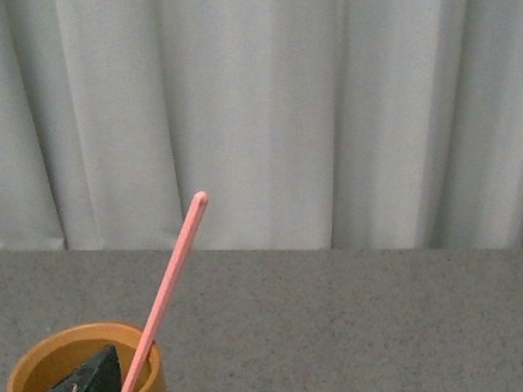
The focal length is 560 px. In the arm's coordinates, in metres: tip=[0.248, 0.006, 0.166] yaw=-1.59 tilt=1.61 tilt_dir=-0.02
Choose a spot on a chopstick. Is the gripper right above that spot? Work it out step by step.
Chopstick: pixel (169, 288)
Spot straight below the gripper: below the image
Offset right in the image ≈ -0.082 m
Offset up in the image ≈ 0.182 m
Image right, in the arm's axes = (cos(yaw), sin(yaw)) = (cos(-1.59), sin(-1.59)) = (-0.019, -1.000)
Image up, in the arm's axes = (-sin(yaw), cos(yaw)) = (1.000, -0.019)
Move = offset right × image right + offset up × image up = -0.082 × (-0.019, -1.000) + 0.182 × (1.000, -0.019) = (0.184, 0.079) m
New position = tip + move = (0.248, 0.006) + (0.184, 0.079) = (0.432, 0.085) m
Distance to move = √(0.184² + 0.079²) = 0.200 m
Lined up (within 0.02 m)? 0.200 ≥ 0.02, so no
